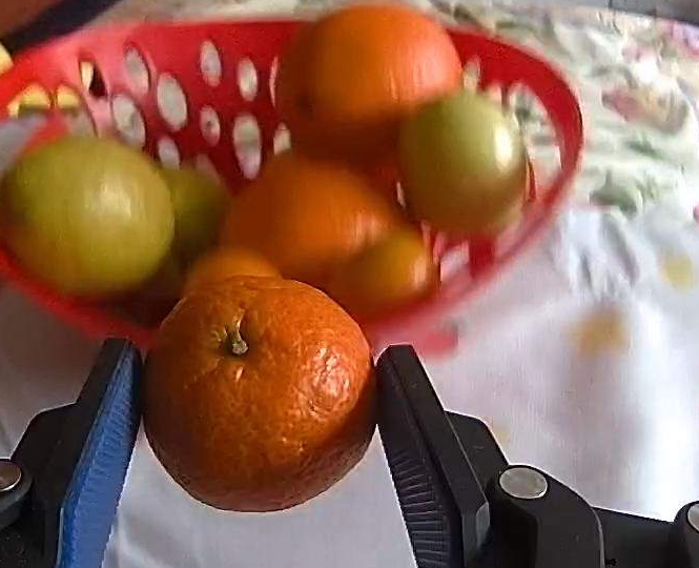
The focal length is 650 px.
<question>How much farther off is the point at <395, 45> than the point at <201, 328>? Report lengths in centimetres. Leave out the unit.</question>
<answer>12.7</answer>
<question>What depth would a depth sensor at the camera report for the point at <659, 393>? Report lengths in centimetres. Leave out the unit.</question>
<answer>25.5</answer>
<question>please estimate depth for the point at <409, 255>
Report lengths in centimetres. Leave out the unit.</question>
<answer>19.1</answer>
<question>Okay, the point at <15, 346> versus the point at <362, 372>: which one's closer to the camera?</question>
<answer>point at <362, 372></answer>
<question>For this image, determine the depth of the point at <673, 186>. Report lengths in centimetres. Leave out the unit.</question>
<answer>79.9</answer>
